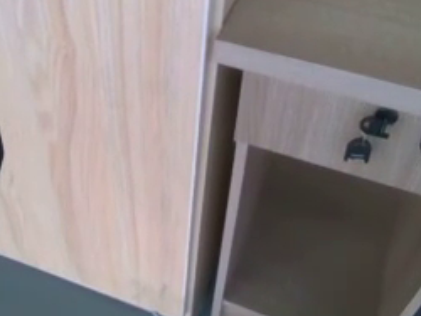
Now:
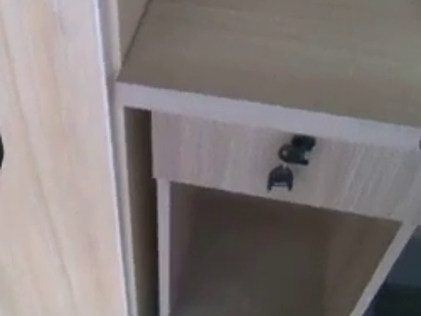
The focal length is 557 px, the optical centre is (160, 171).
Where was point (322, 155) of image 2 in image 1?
[402, 130]
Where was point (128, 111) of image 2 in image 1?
[221, 69]
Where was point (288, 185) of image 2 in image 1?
[365, 158]
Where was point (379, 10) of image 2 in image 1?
out of view
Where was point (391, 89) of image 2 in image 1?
out of view
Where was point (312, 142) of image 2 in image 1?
[395, 116]
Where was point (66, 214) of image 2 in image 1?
[146, 167]
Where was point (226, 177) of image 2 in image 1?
[304, 145]
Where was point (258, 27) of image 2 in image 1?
[354, 6]
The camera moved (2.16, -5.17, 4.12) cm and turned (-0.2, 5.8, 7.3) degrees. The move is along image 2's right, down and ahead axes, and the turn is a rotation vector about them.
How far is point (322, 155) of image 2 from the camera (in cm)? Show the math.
Match in image 1: (402, 130)
Lens distortion: small
Without the rotation = (402, 130) rotated by (0.2, -5.8, -7.3) degrees = (331, 104)
Parallax in y = 104 - 155 = -51 px
Pixels from centre = 104 - 171 = -67 px
Depth = (focal length · move down - pixels from centre · move ahead) / parallax = (557 · (-5.17) - (-67) · 4.12) / (-51) = (-2879.69 - (-276.04)) / (-51) = -2603.65 / (-51) = 51.1 cm
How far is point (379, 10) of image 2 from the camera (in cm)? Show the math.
Match in image 1: out of view, so can't triangulate
Depth ≈ 56.1 cm
